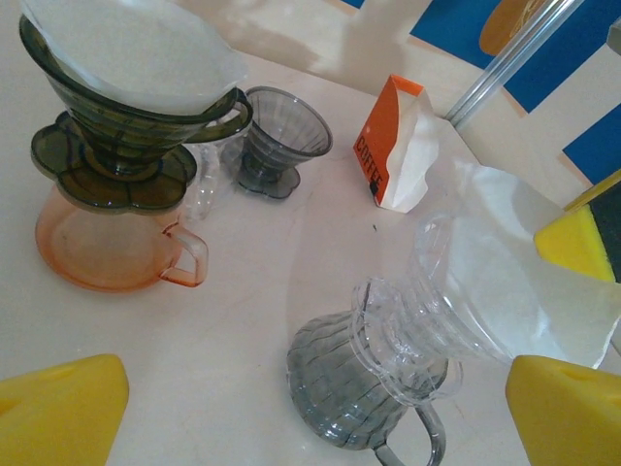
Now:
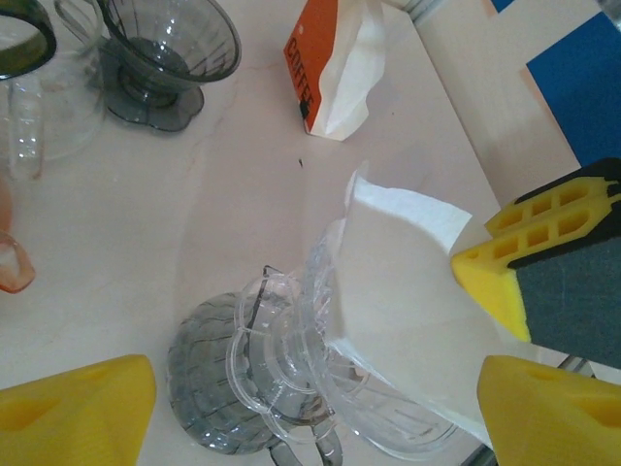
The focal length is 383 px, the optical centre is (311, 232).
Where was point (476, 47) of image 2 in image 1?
[513, 141]
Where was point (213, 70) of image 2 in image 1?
[313, 151]
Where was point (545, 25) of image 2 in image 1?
[573, 118]
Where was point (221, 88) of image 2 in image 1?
[311, 171]
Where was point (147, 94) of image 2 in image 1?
[261, 172]
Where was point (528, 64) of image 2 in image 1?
[564, 150]
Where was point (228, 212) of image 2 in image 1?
[322, 259]
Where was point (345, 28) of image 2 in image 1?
[405, 123]
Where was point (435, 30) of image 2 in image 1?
[474, 132]
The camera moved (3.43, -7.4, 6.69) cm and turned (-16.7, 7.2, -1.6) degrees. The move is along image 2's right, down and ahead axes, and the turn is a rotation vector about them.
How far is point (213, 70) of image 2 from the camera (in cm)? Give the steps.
In image 1: (313, 151)
Lens distortion: small
Without the rotation = (313, 151) rotated by (16.7, -7.2, 1.6) degrees = (266, 21)
Disparity in x = 266 - 213 = 53 px
Pixels from centre = 266 - 311 = -45 px
Depth = (focal length * move right - pixels from centre * move ahead) / disparity = (383 * 3.43 - (-45) * 6.69) / 53 = (1313.69 - (-301.05)) / 53 = 1614.74 / 53 = 30.5 cm
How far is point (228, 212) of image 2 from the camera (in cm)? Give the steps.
In image 1: (322, 259)
Lens distortion: small
Without the rotation = (322, 259) rotated by (16.7, -7.2, 1.6) degrees = (274, 145)
Disparity in y = 145 - 212 = -67 px
Pixels from centre = 145 - 232 = -87 px
Depth = (focal length * move down - pixels from centre * move ahead) / disparity = (383 * (-7.4) - (-87) * 6.69) / (-67) = (-2834.2 - (-582.03)) / (-67) = -2252.17 / (-67) = 33.6 cm
